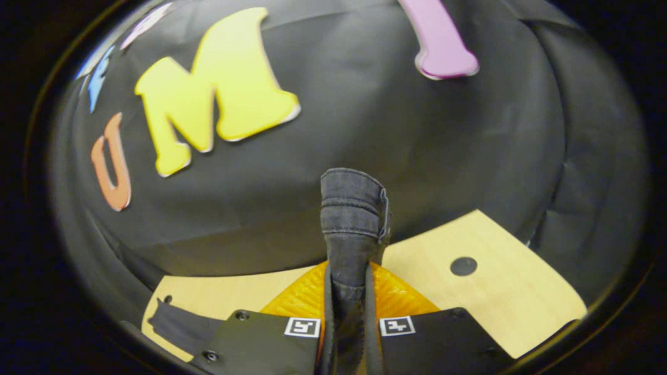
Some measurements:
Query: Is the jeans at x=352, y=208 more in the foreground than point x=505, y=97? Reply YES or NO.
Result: YES.
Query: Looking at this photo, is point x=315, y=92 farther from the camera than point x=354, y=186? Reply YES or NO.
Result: YES.
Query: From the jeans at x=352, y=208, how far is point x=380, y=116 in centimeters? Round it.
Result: About 22 cm.
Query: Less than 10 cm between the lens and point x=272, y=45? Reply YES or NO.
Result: NO.
